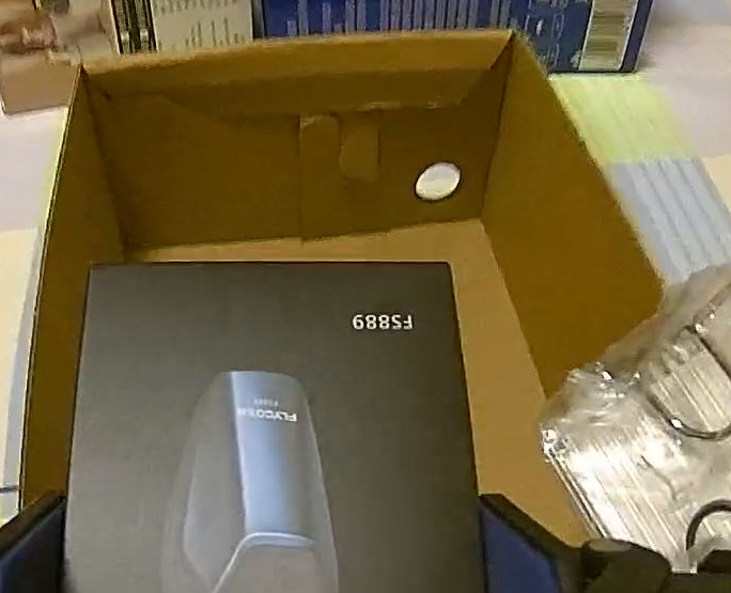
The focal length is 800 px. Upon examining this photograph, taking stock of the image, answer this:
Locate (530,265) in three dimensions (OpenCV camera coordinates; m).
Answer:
(0.082, -0.016, 0.393)

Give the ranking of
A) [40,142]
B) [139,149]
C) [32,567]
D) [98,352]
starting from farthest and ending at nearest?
[40,142] → [139,149] → [98,352] → [32,567]

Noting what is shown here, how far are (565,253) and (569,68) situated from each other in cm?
27.5

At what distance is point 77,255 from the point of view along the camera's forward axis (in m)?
0.311

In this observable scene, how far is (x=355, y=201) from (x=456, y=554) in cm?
32.2

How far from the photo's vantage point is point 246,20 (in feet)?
1.652

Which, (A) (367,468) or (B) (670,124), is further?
(B) (670,124)

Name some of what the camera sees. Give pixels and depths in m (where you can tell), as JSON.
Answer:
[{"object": "black shaver box", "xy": [277, 481]}, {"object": "open cardboard box", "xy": [576, 192], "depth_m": 0.329}]

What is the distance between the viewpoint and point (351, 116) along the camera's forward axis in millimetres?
388

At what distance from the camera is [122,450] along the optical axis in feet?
0.421

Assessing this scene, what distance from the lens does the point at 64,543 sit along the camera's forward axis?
0.396ft

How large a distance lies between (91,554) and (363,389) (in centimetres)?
5.4

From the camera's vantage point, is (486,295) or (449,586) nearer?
(449,586)

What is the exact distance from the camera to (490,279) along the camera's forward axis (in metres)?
0.436

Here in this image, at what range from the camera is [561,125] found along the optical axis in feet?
1.096

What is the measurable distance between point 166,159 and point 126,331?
10.60 inches

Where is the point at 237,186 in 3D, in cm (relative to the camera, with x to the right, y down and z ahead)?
(-6.6, -5.8, 41.3)

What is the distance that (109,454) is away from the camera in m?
0.128
